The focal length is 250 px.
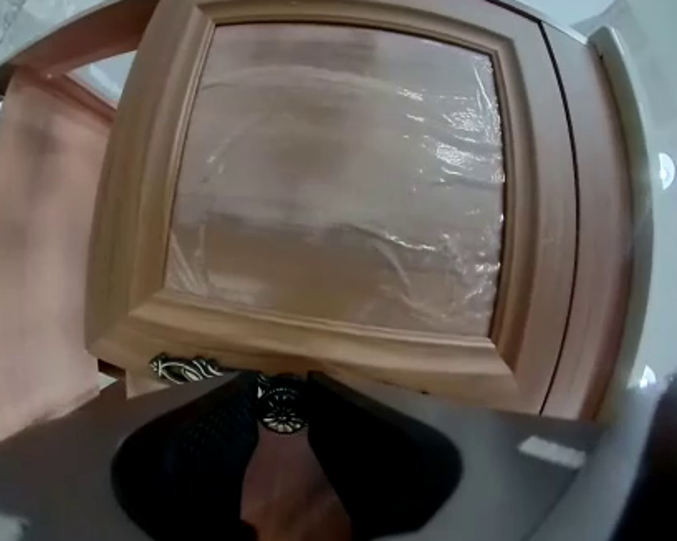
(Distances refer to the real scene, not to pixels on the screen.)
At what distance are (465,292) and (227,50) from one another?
0.607 ft

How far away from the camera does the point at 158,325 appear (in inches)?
3.88

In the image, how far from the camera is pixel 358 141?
11.2 centimetres

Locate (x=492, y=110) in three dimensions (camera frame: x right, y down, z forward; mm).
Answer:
(90, -86, 118)

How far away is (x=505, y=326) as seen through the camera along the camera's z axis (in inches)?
4.57

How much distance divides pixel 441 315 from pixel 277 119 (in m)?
0.123

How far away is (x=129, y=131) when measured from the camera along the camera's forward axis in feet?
0.299

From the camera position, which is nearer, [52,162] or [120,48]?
[120,48]

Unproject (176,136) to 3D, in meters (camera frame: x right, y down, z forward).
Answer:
(-0.083, -0.072, 0.102)

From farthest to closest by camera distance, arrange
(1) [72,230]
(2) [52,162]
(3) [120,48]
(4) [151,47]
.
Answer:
(1) [72,230], (2) [52,162], (3) [120,48], (4) [151,47]

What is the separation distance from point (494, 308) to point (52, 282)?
50.5 cm

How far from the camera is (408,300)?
11.7 centimetres

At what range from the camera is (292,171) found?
110 mm

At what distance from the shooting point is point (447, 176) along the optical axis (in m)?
0.111

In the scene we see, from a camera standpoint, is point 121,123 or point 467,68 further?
point 467,68

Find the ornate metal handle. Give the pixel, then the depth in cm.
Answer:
(186, 369), 9.9 cm

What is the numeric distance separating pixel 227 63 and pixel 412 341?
0.580ft

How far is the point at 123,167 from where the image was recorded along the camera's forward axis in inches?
3.64
